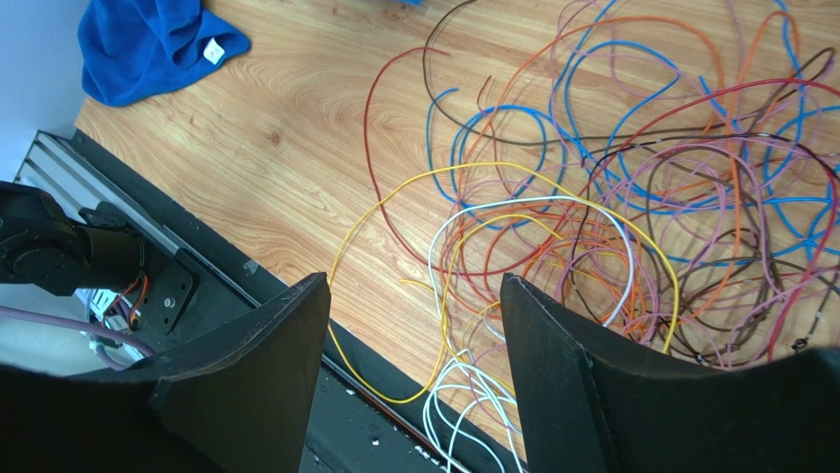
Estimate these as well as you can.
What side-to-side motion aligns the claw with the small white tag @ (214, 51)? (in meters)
left by 0.223 meters
